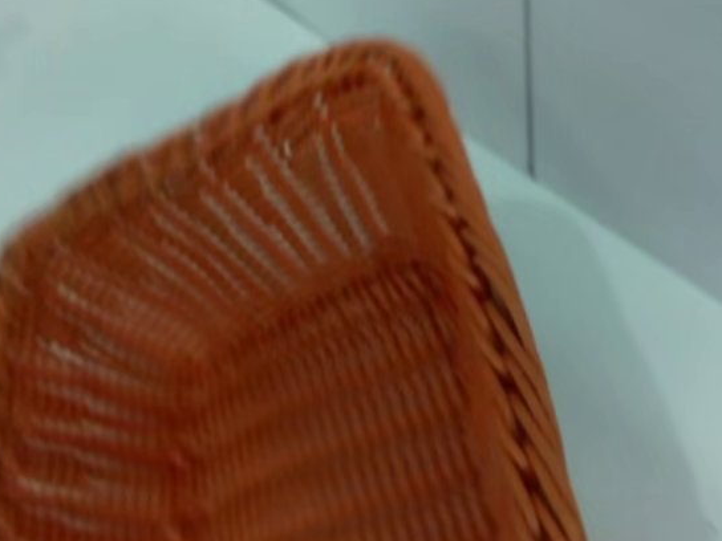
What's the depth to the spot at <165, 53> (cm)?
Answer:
49.5 centimeters
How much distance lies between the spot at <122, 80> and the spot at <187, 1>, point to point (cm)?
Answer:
6.8 centimeters
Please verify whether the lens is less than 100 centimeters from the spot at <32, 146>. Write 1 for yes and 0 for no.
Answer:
1
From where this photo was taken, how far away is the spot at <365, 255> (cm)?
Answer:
38.7 centimeters
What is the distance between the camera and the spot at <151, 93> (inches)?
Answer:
18.9 inches
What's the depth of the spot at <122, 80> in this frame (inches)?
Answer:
19.4 inches
